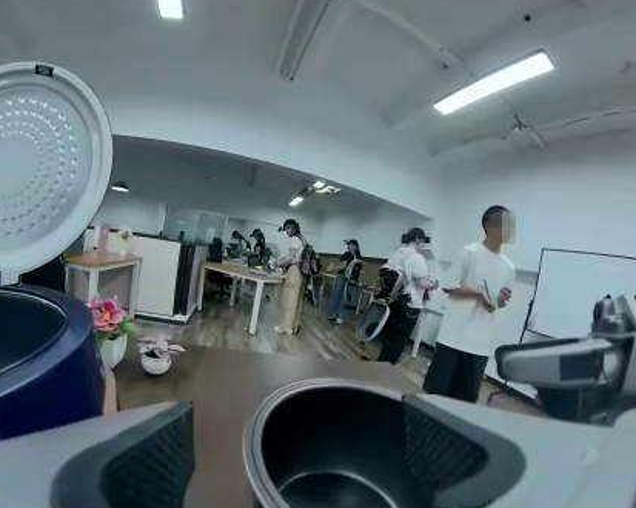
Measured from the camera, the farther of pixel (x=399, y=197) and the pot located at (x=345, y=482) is pixel (x=399, y=197).
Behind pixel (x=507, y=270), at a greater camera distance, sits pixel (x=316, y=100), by 1.6 meters.
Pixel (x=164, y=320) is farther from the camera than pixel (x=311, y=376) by 1.7 meters.
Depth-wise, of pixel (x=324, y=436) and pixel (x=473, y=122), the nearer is pixel (x=324, y=436).
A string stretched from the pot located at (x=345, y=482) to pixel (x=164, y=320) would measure 2.8 meters.
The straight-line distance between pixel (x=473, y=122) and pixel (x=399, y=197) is 1.5 meters.
